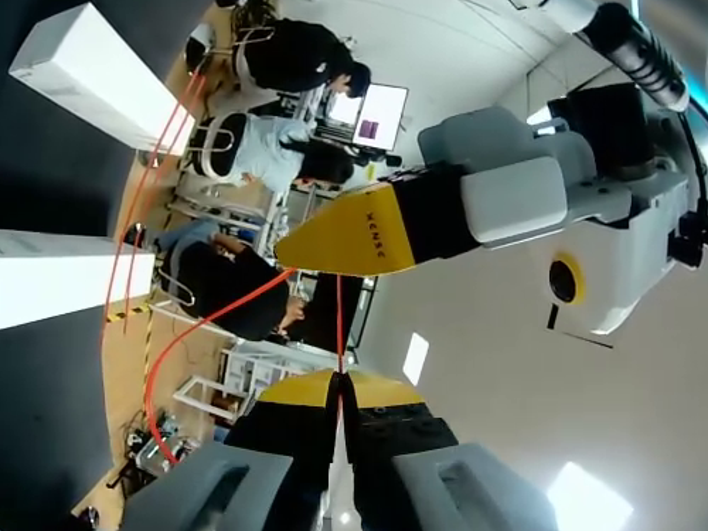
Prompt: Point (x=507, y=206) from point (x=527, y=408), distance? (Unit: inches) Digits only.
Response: 83.1

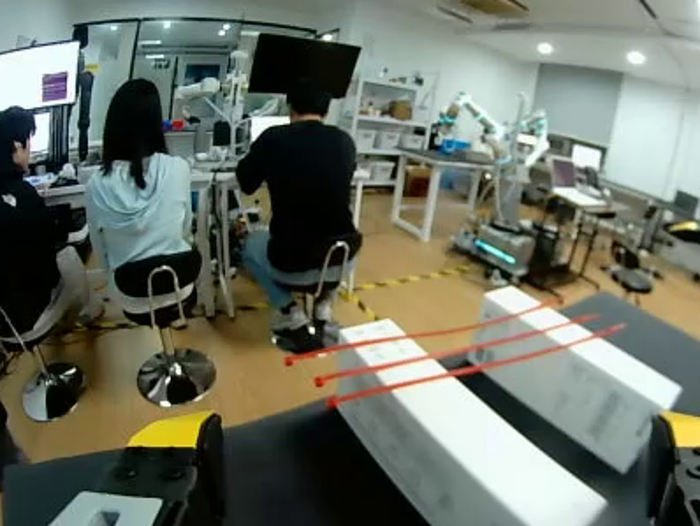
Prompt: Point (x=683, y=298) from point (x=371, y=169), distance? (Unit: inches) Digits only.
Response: 156.9

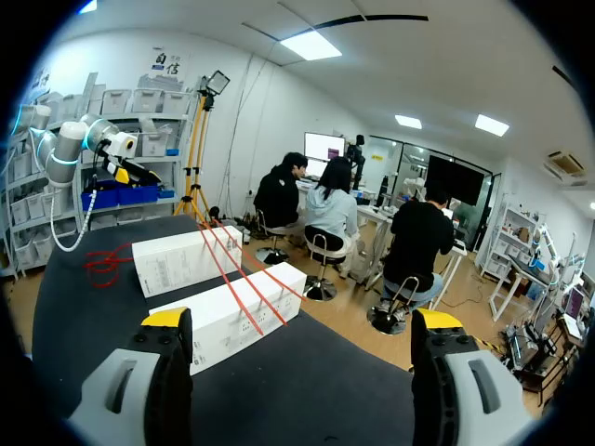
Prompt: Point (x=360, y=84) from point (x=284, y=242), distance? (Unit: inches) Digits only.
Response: 115.6

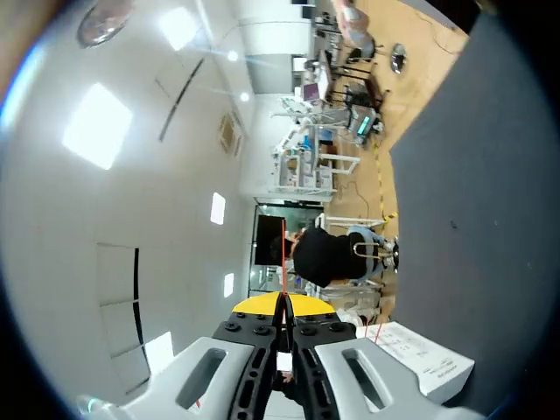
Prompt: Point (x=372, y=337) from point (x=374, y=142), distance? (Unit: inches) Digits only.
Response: 96.6

